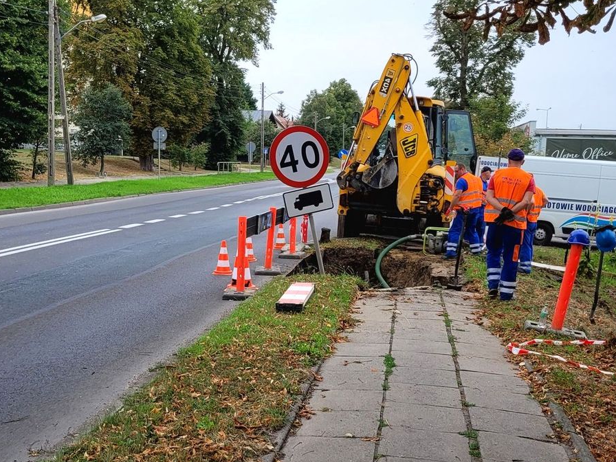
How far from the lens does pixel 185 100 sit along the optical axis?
4582 centimetres

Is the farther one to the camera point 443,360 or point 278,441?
point 443,360

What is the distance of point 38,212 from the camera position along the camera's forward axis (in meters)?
18.9

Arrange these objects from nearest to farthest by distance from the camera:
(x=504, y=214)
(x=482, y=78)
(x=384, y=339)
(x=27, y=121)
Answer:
(x=384, y=339) → (x=504, y=214) → (x=27, y=121) → (x=482, y=78)

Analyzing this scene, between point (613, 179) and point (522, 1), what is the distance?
14.5 metres

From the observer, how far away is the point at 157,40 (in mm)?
44768

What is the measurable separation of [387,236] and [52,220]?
31.5 feet

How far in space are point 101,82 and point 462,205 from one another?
3666 cm

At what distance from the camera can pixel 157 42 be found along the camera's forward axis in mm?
44800

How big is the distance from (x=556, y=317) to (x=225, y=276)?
5102 mm

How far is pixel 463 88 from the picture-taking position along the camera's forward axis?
150 ft

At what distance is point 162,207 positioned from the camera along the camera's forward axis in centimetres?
2120

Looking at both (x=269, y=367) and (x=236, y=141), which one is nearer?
(x=269, y=367)

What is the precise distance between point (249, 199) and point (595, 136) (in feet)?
78.7

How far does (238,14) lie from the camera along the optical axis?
5336 cm

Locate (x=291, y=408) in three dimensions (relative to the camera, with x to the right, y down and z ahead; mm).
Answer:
(-110, 1151, 3869)

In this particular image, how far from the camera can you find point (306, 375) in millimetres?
4486

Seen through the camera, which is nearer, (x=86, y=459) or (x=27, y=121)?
(x=86, y=459)

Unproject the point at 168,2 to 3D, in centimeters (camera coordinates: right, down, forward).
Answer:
(-1038, -1696, 4420)

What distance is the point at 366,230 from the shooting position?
499 inches

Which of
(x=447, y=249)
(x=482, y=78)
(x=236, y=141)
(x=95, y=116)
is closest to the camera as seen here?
(x=447, y=249)

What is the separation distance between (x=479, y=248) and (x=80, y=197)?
55.3 feet

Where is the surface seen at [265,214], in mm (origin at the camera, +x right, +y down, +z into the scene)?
(-683, -268, 9465)
